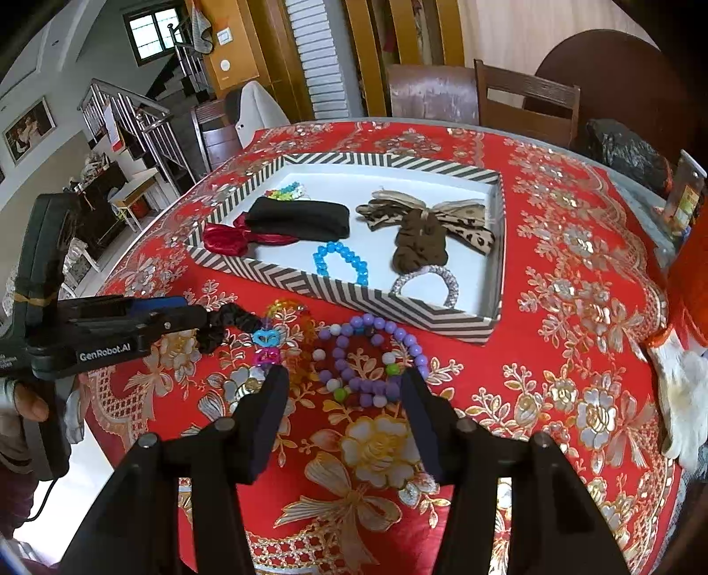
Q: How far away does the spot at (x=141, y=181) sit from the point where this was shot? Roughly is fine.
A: About 1.90m.
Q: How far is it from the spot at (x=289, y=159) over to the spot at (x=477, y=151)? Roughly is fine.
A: It comes to 0.33m.
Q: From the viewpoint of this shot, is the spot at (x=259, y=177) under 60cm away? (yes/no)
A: Yes
